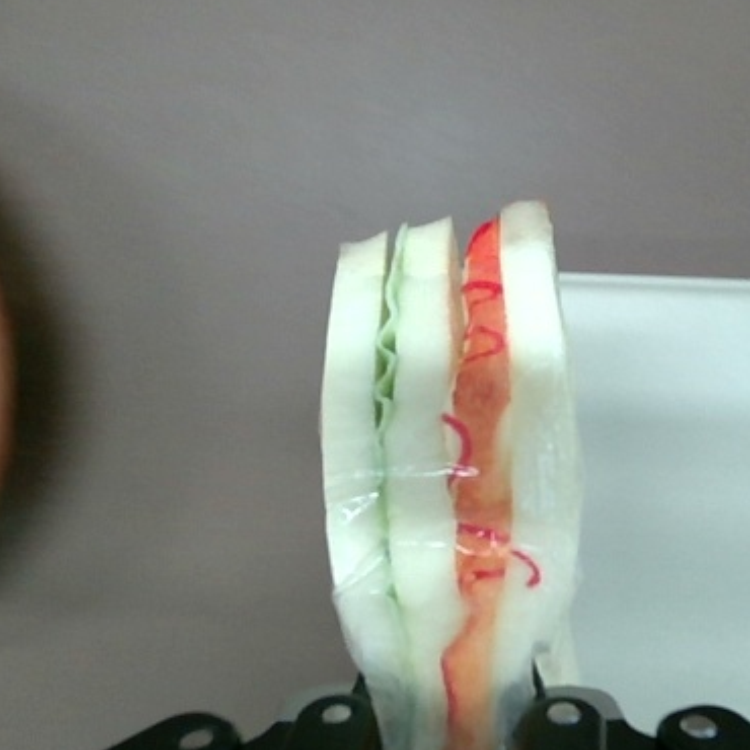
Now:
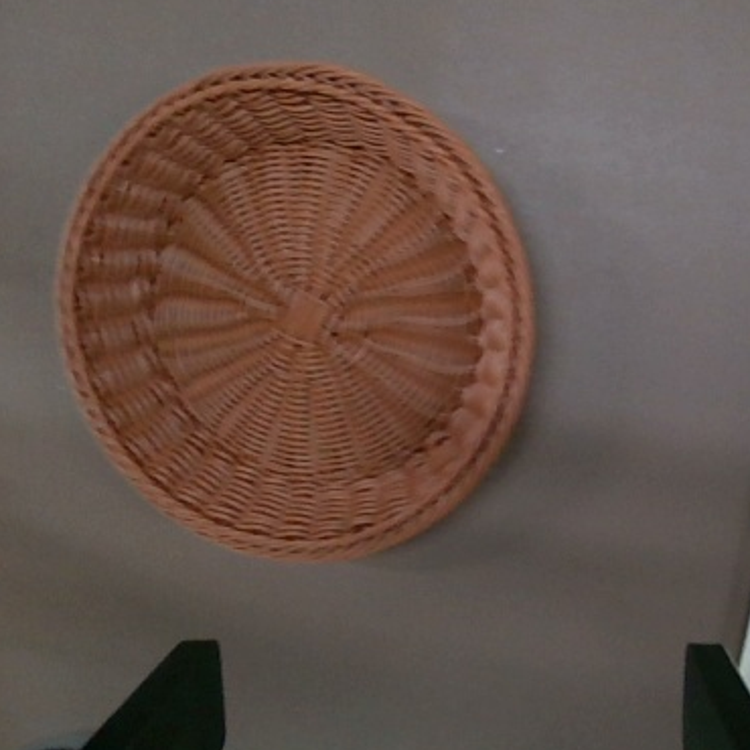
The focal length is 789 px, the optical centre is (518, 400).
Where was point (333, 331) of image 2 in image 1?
out of view
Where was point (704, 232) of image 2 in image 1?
[247, 171]
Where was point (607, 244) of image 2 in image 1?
[129, 201]
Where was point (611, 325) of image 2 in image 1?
[155, 304]
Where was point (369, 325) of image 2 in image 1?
out of view
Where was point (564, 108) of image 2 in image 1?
[37, 29]
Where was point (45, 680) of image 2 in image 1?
out of view
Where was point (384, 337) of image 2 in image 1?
out of view
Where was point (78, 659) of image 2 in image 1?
out of view
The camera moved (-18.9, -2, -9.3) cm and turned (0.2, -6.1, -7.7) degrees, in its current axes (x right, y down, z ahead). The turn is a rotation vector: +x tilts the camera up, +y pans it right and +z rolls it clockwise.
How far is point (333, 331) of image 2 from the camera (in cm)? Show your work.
In image 1: out of view, so can't triangulate
Depth ≈ 50.3 cm
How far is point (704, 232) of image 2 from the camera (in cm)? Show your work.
In image 1: (247, 171)
Lens distortion: small
Without the rotation = (247, 171) rotated by (-0.2, 6.1, 7.7) degrees = (369, 153)
Parallax in x = 369 - 704 = -335 px
Pixels from centre = 369 - 518 = -149 px
Depth = (focal length · move right - pixels from centre · move ahead) / parallax = (789 · (-18.9) - (-149) · (-9.3)) / (-335) = (-14912.1 - 1385.7) / (-335) = -16297.8 / (-335) = 48.7 cm
